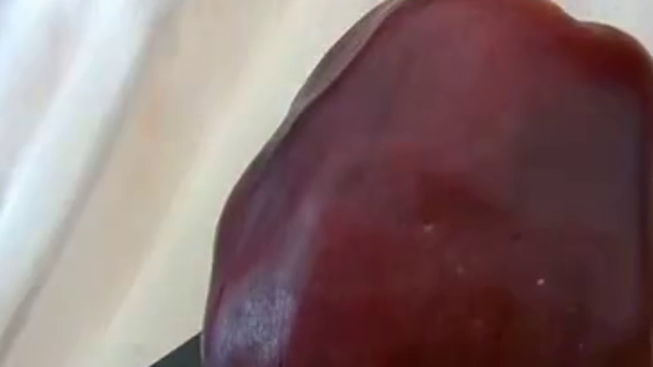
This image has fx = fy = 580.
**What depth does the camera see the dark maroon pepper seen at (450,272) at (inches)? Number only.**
2.4

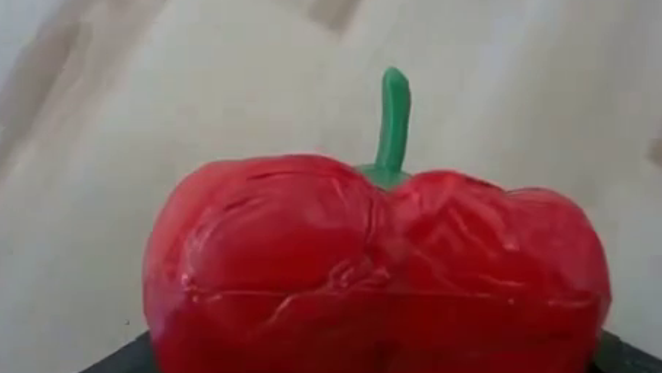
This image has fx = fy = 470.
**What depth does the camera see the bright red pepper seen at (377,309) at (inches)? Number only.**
2.3

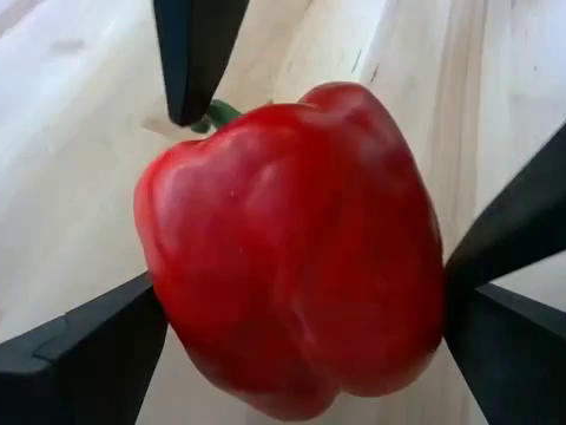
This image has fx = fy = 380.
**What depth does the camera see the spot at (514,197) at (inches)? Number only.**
2.9

